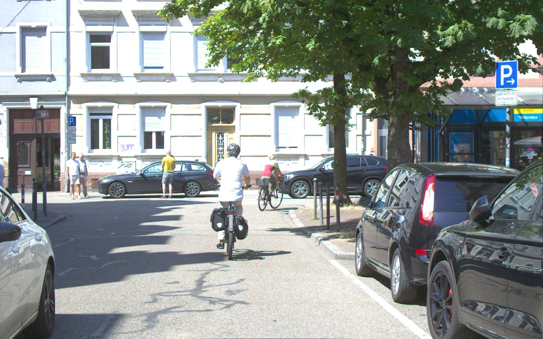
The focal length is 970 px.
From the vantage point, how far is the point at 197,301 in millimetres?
10881

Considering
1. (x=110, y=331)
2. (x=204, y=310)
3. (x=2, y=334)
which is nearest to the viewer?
(x=2, y=334)

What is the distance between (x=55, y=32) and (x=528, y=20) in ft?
105

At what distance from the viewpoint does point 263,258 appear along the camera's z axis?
1566 cm

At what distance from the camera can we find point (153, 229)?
21.9 metres

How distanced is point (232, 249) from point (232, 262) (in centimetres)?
48

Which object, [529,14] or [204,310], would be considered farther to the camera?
[529,14]

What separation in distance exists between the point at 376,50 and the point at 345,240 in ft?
11.6

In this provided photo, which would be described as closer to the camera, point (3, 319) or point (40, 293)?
point (3, 319)

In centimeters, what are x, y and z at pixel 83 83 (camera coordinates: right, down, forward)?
(-830, -366, 4321)

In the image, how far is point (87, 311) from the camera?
9.96 metres

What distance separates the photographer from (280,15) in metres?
17.9

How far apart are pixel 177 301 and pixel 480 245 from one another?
4358mm

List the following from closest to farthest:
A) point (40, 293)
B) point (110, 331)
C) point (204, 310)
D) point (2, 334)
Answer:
point (2, 334) → point (40, 293) → point (110, 331) → point (204, 310)

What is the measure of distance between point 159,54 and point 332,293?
33062mm

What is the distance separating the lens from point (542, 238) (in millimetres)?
6222

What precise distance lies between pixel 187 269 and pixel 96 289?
97.7 inches

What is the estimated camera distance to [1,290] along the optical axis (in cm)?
626

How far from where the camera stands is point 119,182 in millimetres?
38574

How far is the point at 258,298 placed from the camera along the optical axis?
11.0 metres

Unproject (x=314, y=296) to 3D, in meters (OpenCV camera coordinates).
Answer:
(0.53, 1.53, 11.37)

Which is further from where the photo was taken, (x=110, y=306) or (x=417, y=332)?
(x=110, y=306)

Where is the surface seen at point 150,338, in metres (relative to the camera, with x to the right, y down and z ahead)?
(-1.04, 1.49, 8.45)
